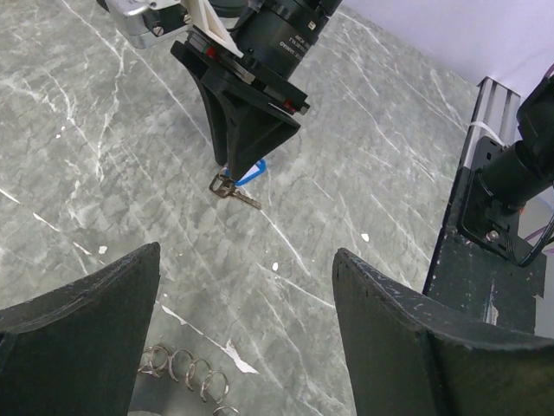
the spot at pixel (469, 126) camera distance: 56.6 centimetres
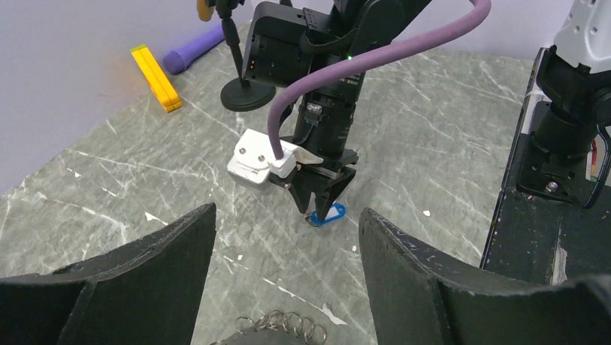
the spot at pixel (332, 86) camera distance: 31.0 centimetres
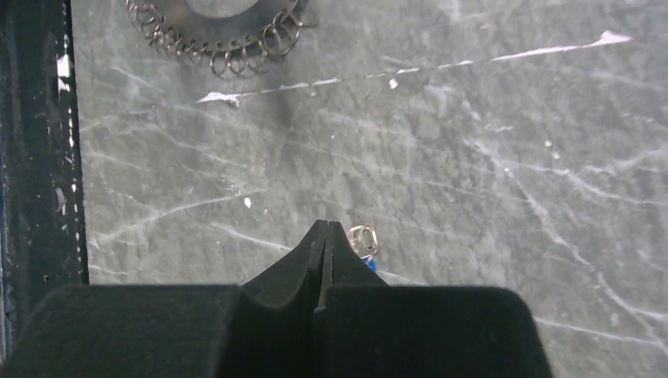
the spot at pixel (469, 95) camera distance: 25.5 centimetres
